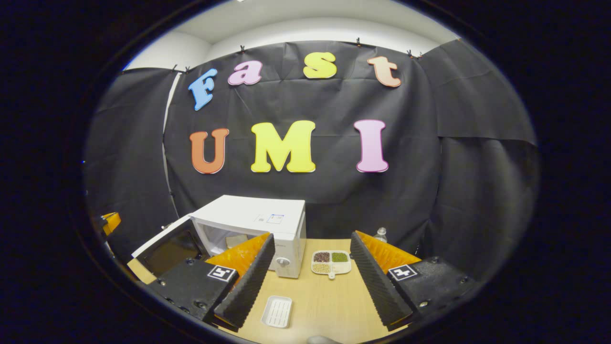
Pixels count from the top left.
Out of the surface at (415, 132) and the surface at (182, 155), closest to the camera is the surface at (415, 132).
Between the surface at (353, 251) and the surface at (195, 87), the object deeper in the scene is the surface at (195, 87).
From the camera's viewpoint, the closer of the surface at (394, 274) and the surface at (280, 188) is the surface at (394, 274).
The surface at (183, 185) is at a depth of 876 millimetres.
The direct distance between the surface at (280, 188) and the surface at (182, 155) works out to 804 millimetres.
